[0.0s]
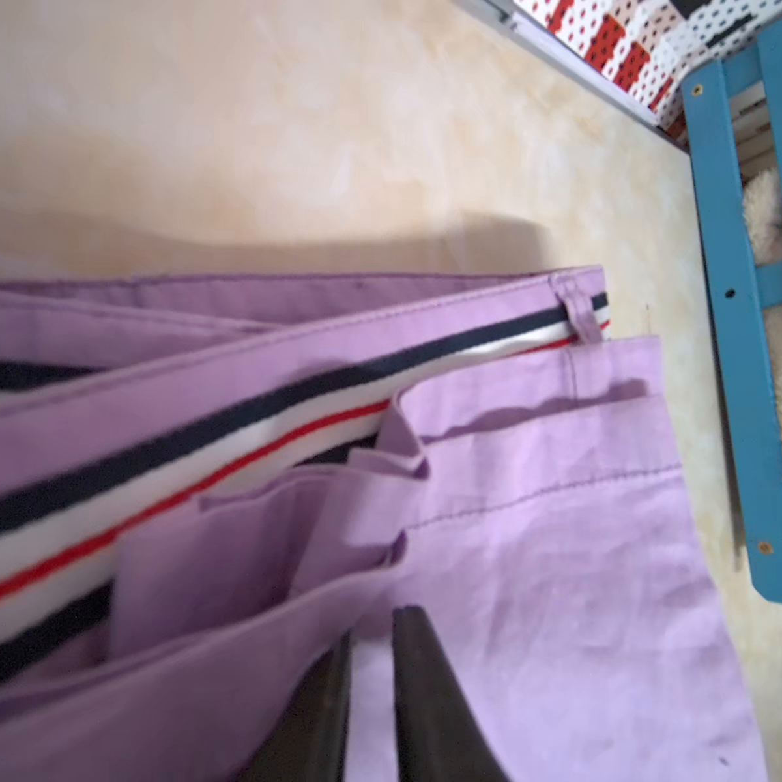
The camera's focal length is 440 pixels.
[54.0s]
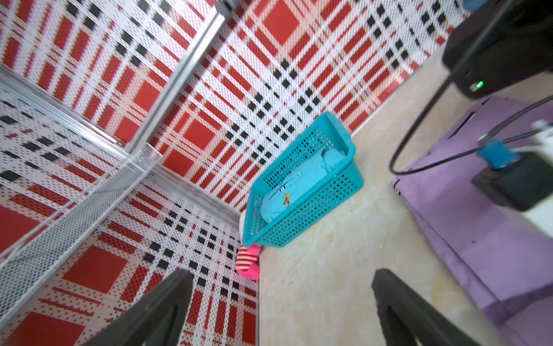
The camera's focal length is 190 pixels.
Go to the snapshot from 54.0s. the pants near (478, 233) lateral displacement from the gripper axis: Right: 244 mm.
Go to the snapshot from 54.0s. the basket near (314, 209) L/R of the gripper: Right.
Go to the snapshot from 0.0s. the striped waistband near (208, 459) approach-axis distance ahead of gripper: 11 mm.
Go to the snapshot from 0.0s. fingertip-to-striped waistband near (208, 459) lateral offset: Left: 32 mm.
